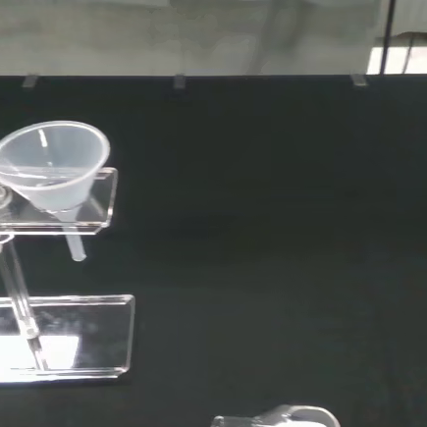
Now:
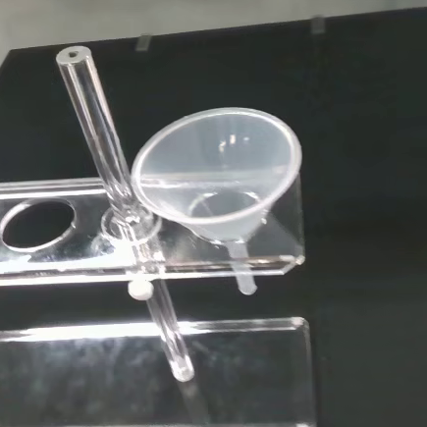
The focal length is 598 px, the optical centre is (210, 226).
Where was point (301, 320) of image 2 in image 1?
[130, 297]
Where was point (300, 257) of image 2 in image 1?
[106, 222]
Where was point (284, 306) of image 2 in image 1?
[118, 287]
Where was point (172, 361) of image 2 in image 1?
[19, 320]
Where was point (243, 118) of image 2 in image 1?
[74, 128]
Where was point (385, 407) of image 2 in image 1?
[182, 356]
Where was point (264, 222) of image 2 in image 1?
[86, 200]
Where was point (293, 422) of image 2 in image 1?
[112, 367]
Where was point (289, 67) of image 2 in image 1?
[151, 110]
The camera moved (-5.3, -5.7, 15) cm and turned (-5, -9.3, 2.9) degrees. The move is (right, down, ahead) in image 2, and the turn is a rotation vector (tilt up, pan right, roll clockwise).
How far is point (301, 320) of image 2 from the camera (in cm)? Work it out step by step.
In image 1: (130, 297)
Lens distortion: small
Corrected for the turn = (130, 297) rotated by (5, 9.3, -2.9) degrees = (230, 245)
Shift in y = 245 - 320 = -75 px
Pixels from centre = 245 - 226 = 19 px
Depth = (focal length * move down - pixels from centre * move ahead) / shift = (598 * (-5.7) - 19 * 15) / (-75) = (-3408.6 - 285) / (-75) = -3693.6 / (-75) = 49.2 cm
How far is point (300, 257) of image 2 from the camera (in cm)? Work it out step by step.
In image 1: (106, 222)
Lens distortion: small
Corrected for the turn = (106, 222) rotated by (5, 9.3, -2.9) degrees = (203, 173)
Shift in x = 203 - 300 = -97 px
Pixels from centre = 203 - 210 = -7 px
Depth = (focal length * move right - pixels from centre * move ahead) / shift = (598 * (-5.3) - (-7) * 15) / (-97) = (-3169.4 - (-105)) / (-97) = -3064.4 / (-97) = 31.6 cm
